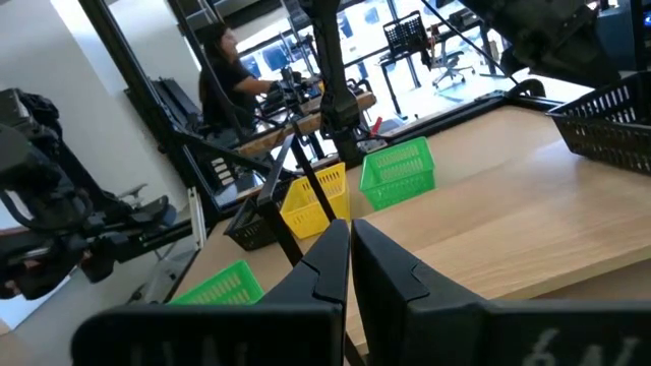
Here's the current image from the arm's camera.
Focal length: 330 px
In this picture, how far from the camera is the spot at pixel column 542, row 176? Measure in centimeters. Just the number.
43.3
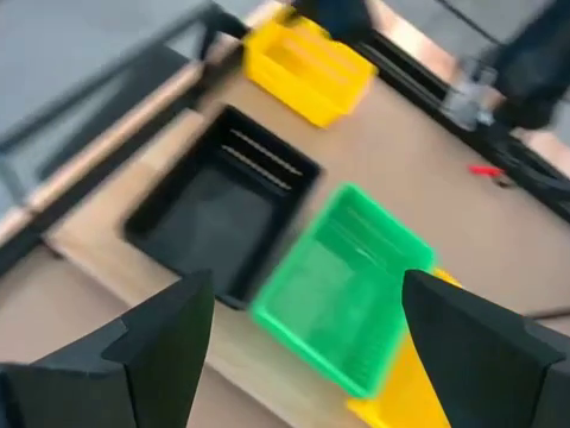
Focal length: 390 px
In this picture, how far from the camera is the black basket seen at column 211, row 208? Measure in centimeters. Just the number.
37.9
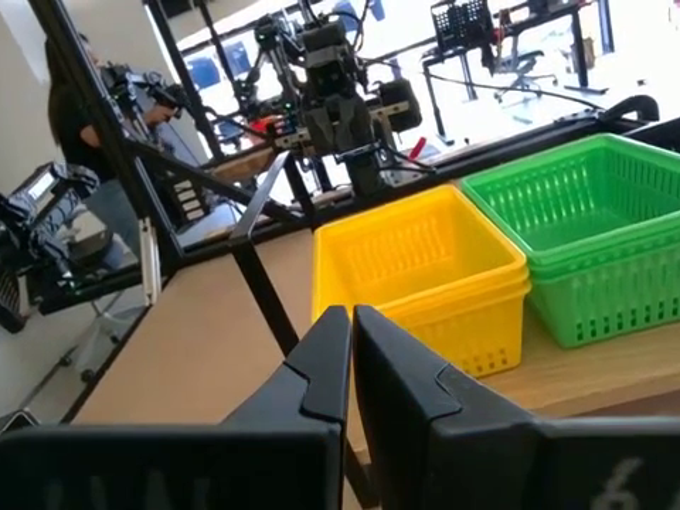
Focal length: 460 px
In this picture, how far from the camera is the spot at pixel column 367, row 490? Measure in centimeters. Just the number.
25.9
